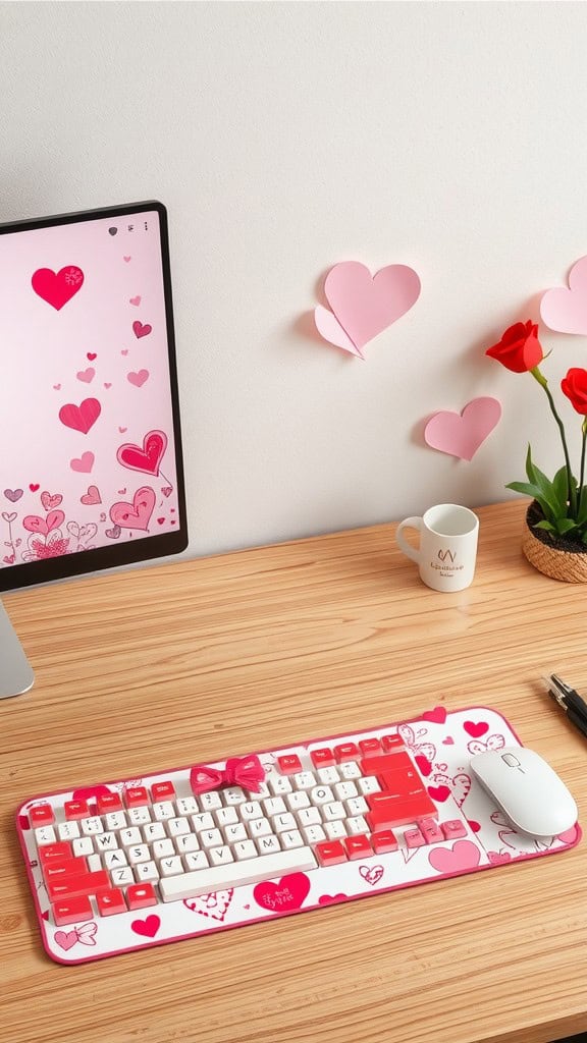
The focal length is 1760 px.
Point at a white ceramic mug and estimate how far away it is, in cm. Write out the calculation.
Location: (444, 546)
Edge pixels: (436, 504), (450, 591)
Size in pixels = sqrt((450 - 436)^2 + (591 - 504)^2) = 88 px
Actual size: about 8.3 cm
Distance = focal length * actual size / size in pixels = 1760 * 8.3 / 88 = 166.0 cm
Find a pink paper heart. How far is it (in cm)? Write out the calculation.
Location: (370, 297)
Edge pixels: (330, 306), (420, 287)
Size in pixels = sqrt((420 - 330)^2 + (306 - 287)^2) = 92 px
Actual size: about 8.5 cm
Distance = focal length * actual size / size in pixels = 1760 * 8.5 / 92 = 162.6 cm
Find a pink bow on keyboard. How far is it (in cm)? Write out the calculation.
Location: (228, 775)
Edge pixels: (191, 780), (264, 770)
Size in pixels = sqrt((264 - 191)^2 + (780 - 770)^2) = 74 px
Actual size: about 6.1 cm
Distance = focal length * actual size / size in pixels = 1760 * 6.1 / 74 = 145.1 cm
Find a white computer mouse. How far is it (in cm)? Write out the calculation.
Location: (526, 789)
Edge pixels: (477, 753), (570, 828)
Size in pixels = sqrt((570 - 477)^2 + (828 - 753)^2) = 119 px
Actual size: about 9.6 cm
Distance = focal length * actual size / size in pixels = 1760 * 9.6 / 119 = 142.0 cm
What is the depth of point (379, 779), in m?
1.46
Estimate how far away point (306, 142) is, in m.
1.54
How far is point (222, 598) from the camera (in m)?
1.67
